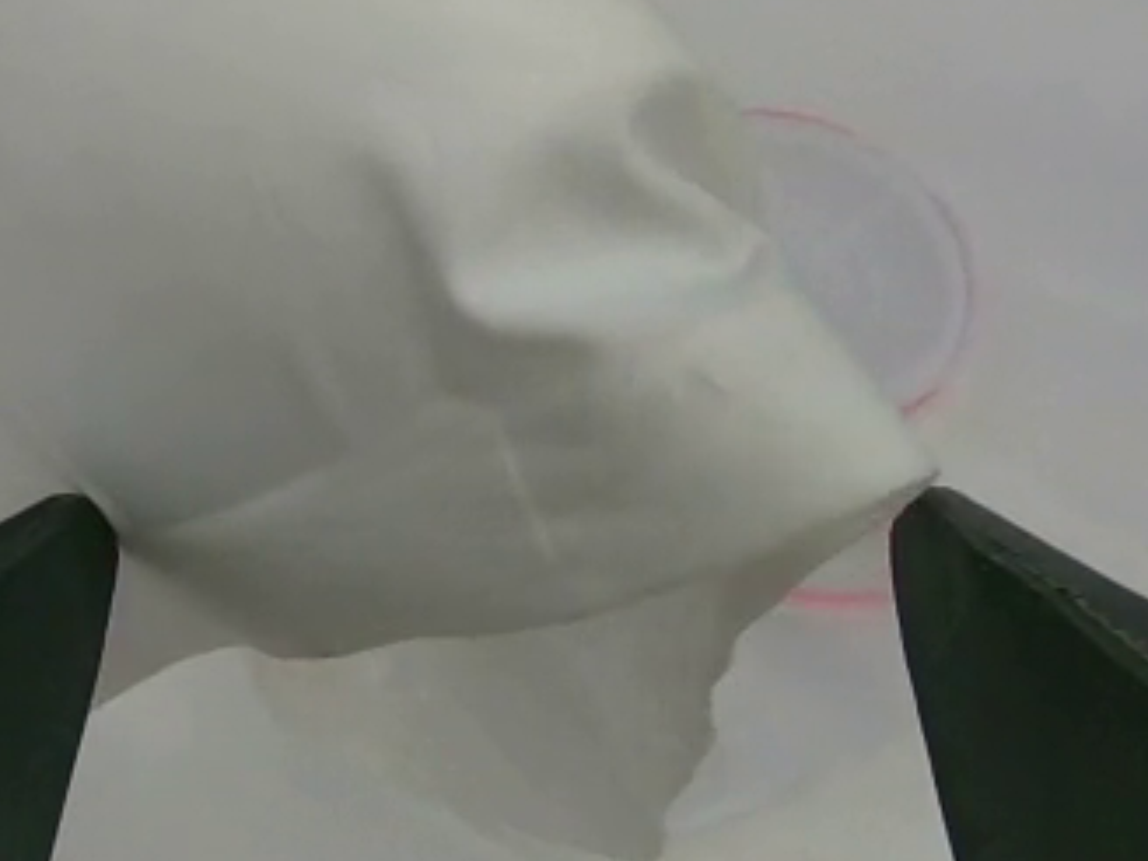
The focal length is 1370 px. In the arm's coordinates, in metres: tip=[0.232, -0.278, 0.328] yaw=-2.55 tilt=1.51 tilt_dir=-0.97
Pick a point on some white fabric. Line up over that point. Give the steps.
White fabric: pixel (316, 211)
Where the gripper would land: (495, 528)
Gap right in the picture ≈ -0.014 m
Gap up in the picture ≈ 0.009 m
Picture right, in the arm's axes = (cos(yaw), sin(yaw)) = (cos(-2.55), sin(-2.55)) = (-0.830, -0.558)
Picture up, in the arm's axes = (-sin(yaw), cos(yaw)) = (0.558, -0.830)
Move = gap right × picture right + gap up × picture up = -0.014 × (-0.830, -0.558) + 0.009 × (0.558, -0.830) = (0.017, 0.000) m
Goal = tip + move = (0.232, -0.278) + (0.017, 0.000) = (0.249, -0.278) m
Distance to move = √(0.017² + 0.000²) = 0.017 m
Lined up before the move (within 0.02 m)? 0.017 < 0.02, so yes
